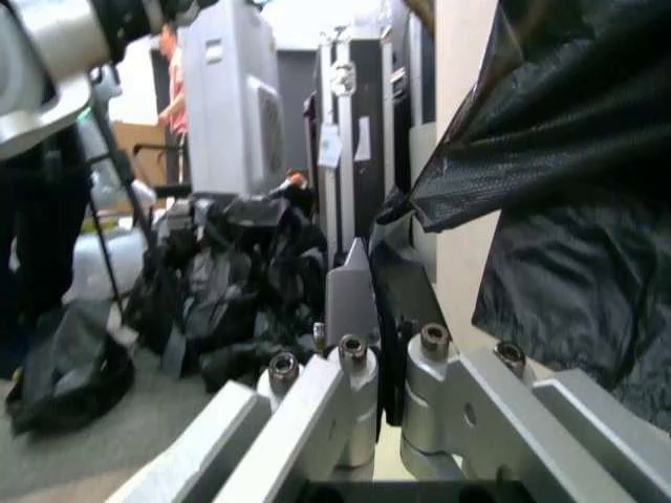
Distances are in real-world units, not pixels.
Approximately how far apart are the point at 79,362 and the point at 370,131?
36.89 inches

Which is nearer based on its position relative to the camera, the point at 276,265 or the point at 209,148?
the point at 276,265

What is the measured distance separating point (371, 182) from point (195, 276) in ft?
1.978

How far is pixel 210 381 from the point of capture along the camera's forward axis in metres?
0.850

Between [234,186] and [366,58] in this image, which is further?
[234,186]

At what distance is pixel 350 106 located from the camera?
1121mm

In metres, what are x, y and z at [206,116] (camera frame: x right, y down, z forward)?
(-0.584, -0.475, 1.556)

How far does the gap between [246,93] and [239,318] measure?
3.123 ft

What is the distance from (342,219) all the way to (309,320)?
0.321 m

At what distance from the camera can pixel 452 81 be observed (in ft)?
2.174

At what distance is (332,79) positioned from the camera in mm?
1107

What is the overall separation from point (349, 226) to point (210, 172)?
808mm

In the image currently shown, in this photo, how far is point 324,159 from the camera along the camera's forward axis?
1.140 meters

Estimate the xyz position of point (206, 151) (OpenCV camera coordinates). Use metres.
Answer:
(-0.598, -0.365, 1.595)

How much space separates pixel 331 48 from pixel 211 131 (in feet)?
2.412

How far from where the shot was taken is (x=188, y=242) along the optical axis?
1.017 meters

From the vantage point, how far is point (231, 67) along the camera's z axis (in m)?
1.479

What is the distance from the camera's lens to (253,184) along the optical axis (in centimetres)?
163.9

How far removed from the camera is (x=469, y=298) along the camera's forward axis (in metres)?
0.664

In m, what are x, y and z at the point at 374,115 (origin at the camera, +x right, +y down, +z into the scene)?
(0.139, -0.347, 1.130)

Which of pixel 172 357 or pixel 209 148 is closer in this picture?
pixel 172 357
